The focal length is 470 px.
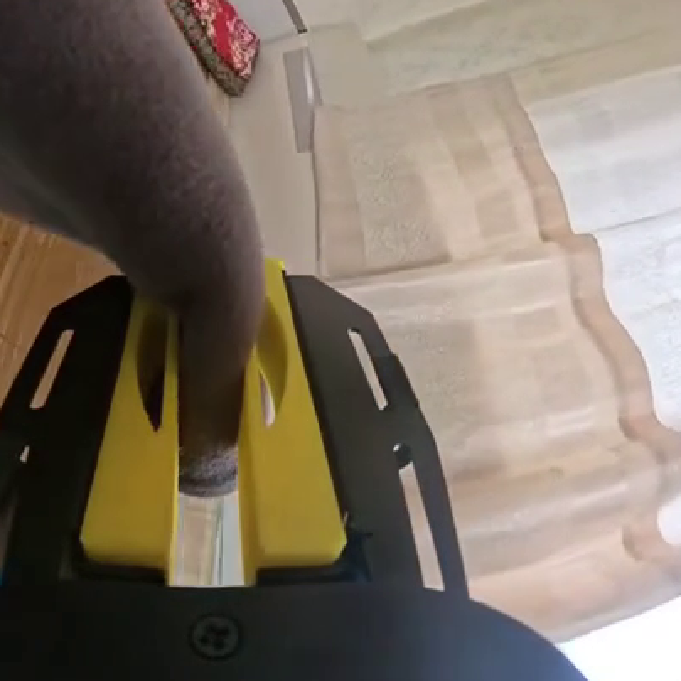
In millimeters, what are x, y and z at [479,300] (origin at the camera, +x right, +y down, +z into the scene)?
(318, -83, 1069)

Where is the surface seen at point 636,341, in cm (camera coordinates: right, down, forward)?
(65.7, 2.2, 96.5)

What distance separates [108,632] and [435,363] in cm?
102.1

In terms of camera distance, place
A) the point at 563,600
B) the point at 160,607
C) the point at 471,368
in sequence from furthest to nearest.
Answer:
the point at 471,368, the point at 563,600, the point at 160,607

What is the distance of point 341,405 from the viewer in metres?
0.085

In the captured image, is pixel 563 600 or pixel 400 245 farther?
pixel 400 245

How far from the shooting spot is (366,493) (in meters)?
0.074

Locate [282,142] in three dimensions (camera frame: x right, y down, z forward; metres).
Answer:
(-0.176, -0.656, 1.472)

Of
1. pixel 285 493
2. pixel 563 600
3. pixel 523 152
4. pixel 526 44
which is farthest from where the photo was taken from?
pixel 526 44

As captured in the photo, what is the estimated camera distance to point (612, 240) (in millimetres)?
1073

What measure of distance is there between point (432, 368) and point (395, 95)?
1036mm

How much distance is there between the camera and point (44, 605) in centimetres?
4.4

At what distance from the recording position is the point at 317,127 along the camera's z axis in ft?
4.834

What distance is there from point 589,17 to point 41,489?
2.204 metres

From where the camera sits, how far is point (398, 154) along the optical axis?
134.8cm

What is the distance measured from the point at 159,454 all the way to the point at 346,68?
74.70 inches

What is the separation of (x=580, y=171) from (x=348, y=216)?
0.663 m

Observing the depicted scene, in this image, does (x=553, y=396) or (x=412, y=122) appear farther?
(x=412, y=122)

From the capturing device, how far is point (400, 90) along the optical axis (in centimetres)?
157.2

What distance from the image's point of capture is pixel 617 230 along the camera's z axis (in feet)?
3.535

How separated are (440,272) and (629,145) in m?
0.717

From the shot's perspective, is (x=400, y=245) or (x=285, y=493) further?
(x=400, y=245)

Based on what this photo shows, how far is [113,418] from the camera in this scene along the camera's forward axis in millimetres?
72
